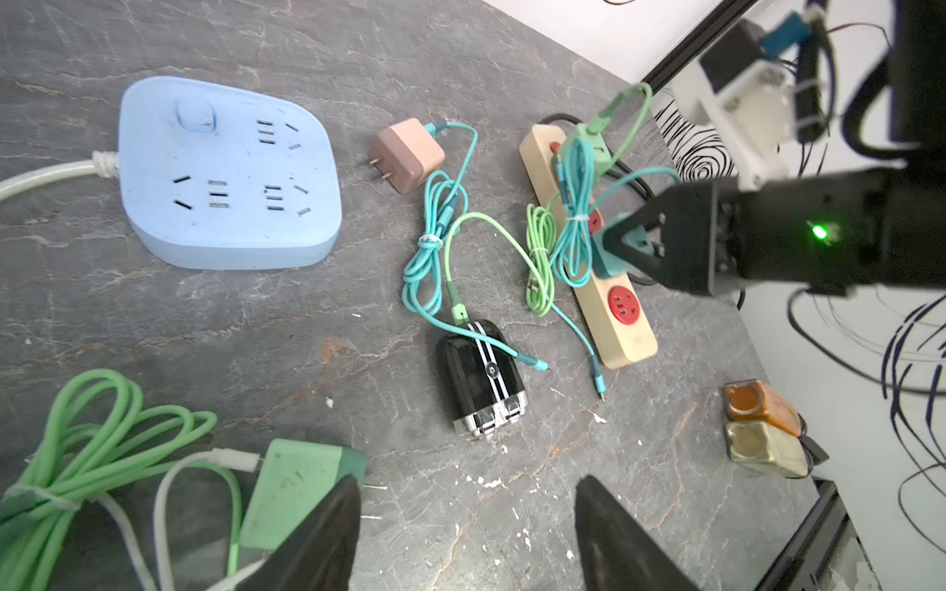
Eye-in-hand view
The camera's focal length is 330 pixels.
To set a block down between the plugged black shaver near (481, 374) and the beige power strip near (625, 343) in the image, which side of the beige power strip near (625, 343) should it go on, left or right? left
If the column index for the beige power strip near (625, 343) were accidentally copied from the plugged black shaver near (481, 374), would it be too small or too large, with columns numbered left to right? too small
